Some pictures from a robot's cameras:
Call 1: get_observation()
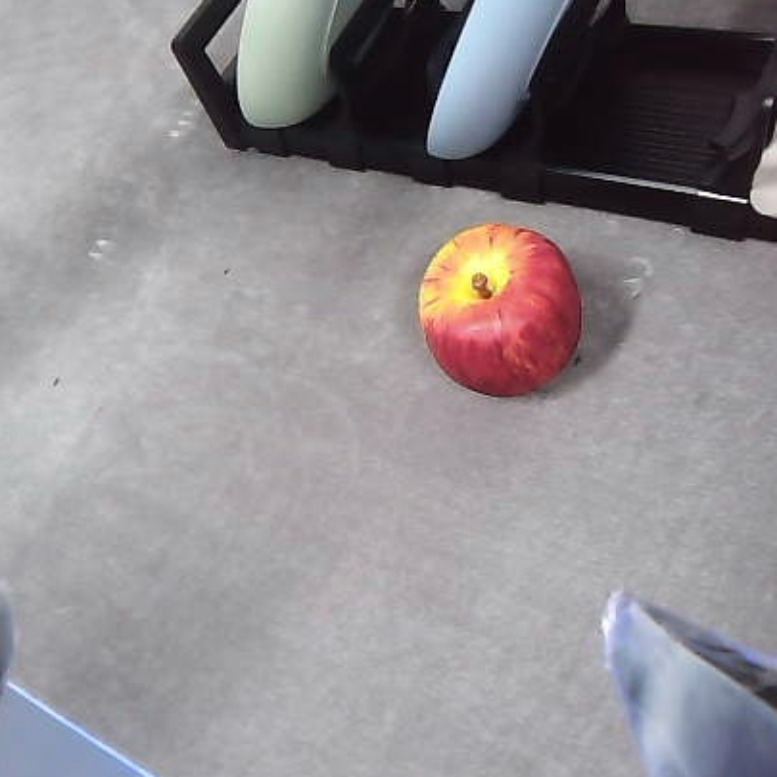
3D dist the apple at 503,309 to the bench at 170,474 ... 196 mm
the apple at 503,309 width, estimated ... 70 mm
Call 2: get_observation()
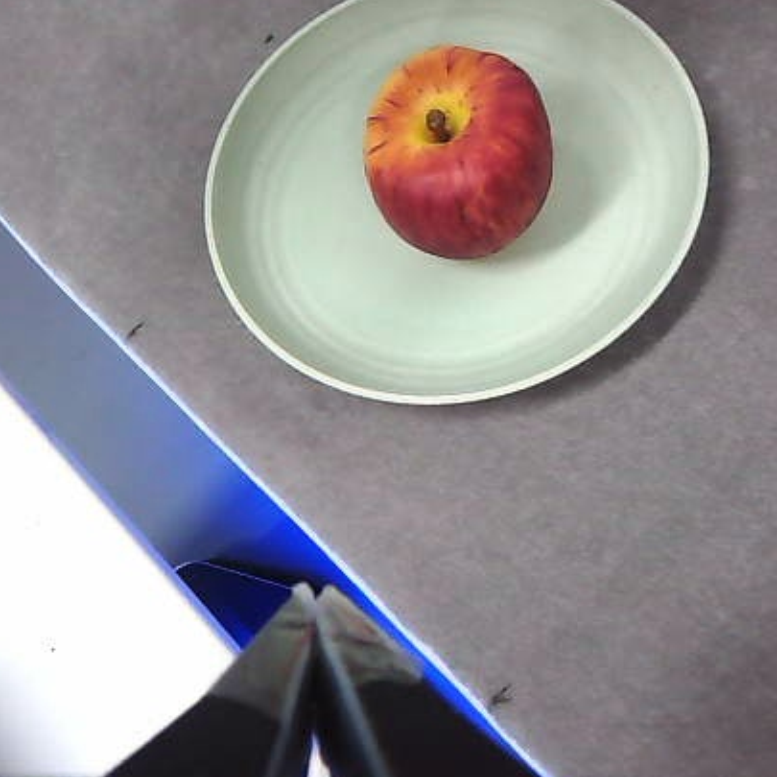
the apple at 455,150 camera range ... 304 mm
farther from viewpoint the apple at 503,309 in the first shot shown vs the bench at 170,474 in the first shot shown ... the bench
